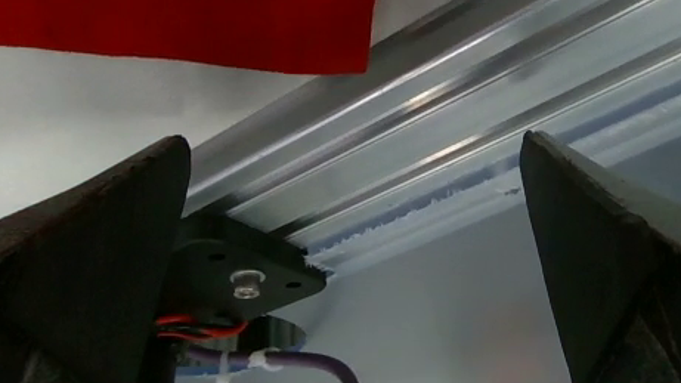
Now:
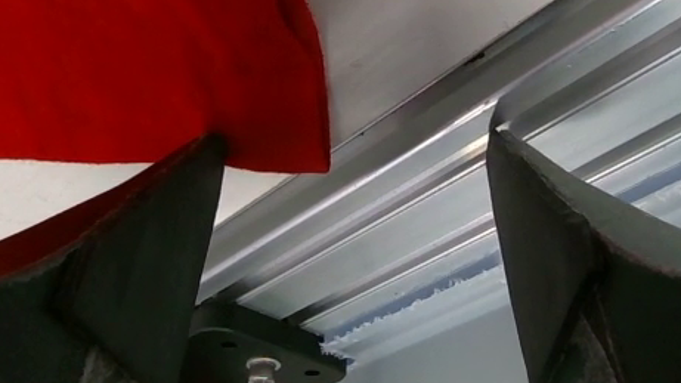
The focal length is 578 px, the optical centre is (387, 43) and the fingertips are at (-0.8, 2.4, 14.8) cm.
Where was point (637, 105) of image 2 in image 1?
[641, 31]
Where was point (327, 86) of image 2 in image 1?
out of view
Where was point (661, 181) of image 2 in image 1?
[665, 94]
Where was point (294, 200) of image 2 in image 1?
[293, 116]
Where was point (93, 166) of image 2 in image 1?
[106, 58]
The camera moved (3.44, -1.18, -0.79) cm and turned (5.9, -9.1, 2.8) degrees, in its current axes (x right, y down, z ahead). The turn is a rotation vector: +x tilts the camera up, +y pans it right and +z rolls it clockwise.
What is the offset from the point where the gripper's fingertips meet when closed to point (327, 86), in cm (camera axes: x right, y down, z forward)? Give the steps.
Same point in image 1: out of view, so can't triangulate
Depth by eye ~ 14.0 cm
Right of the camera = (x - centre x) * depth / focal length = (327 - 387) * 14.0 / 578 = -1.5 cm
Down from the camera = (y - centre y) * depth / focal length = (86 - 43) * 14.0 / 578 = 1.0 cm
Offset = (right, down, depth) - fingertips = (-1.5, 1.0, 14.0) - (-0.8, 2.4, 14.8) = (-0.7, -1.4, -0.8) cm
Is that point where the fingertips would close? maybe
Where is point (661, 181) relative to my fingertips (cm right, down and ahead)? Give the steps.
Same point in image 1: (665, 94)
Lens distortion: small
With the camera's turn undone = (665, 94) rotated by (-5.9, 9.1, -2.8) degrees = (798, 145)
Parallax in x = 798 - 661 = 137 px
Pixels from centre = 798 - 387 = 411 px
Depth = (focal length * move right - pixels from centre * move ahead) / parallax = (578 * 3.44 - 411 * (-0.79)) / 137 = (1988.32 - (-324.69)) / 137 = 2313.01 / 137 = 16.9 cm
Right of the camera = (x - centre x) * depth / focal length = (661 - 387) * 16.9 / 578 = 8.0 cm
Down from the camera = (y - centre y) * depth / focal length = (181 - 43) * 16.9 / 578 = 4.0 cm
Offset = (right, down, depth) - fingertips = (8.0, 4.0, 16.9) - (-0.8, 2.4, 14.8) = (8.8, 1.6, 2.1) cm
Is that point where the fingertips would close? no
